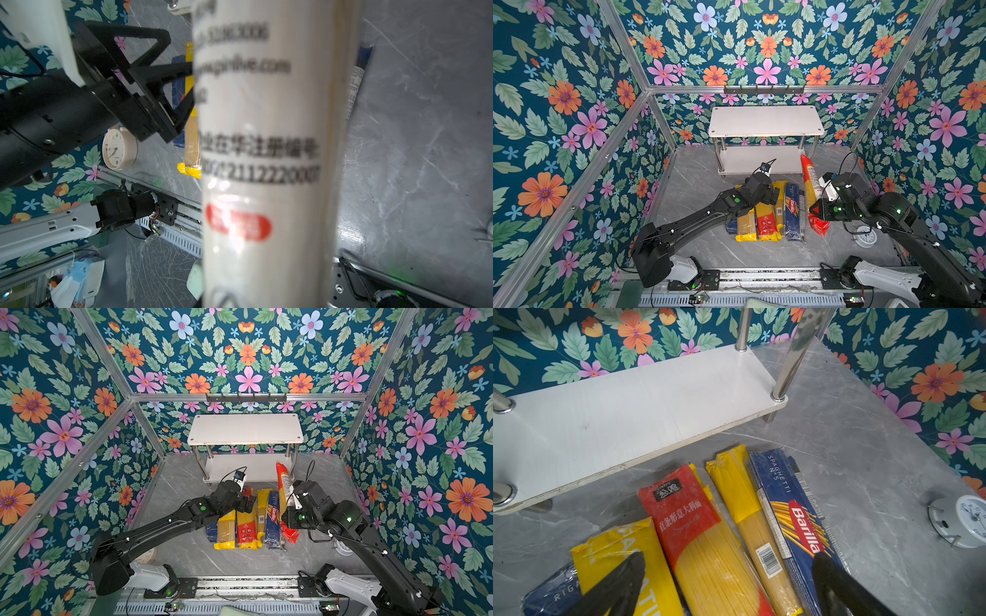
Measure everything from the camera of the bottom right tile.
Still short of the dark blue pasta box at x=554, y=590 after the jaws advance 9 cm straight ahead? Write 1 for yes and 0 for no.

0

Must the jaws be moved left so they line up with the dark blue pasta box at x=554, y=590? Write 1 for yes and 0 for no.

1

